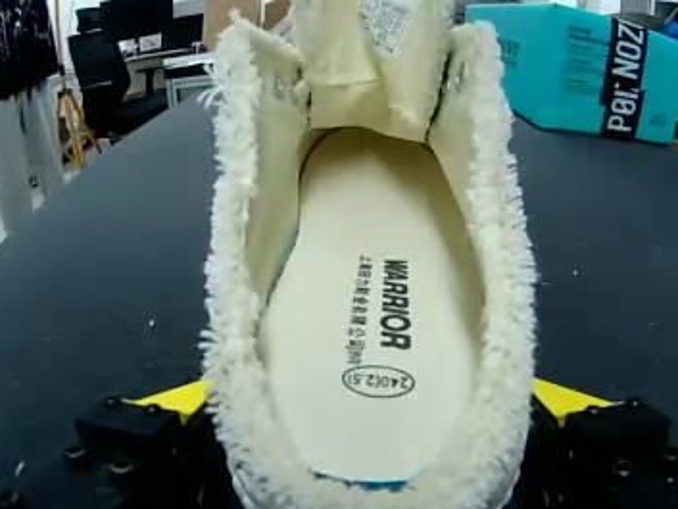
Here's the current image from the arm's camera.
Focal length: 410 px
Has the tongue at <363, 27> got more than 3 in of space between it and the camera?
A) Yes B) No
A) Yes

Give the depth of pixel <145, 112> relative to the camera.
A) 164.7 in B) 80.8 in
B) 80.8 in

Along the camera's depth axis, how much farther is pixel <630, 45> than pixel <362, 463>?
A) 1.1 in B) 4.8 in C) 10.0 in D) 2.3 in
C) 10.0 in

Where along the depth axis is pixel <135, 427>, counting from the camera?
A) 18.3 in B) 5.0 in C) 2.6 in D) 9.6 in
C) 2.6 in

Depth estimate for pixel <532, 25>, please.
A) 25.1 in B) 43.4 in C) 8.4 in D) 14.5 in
D) 14.5 in

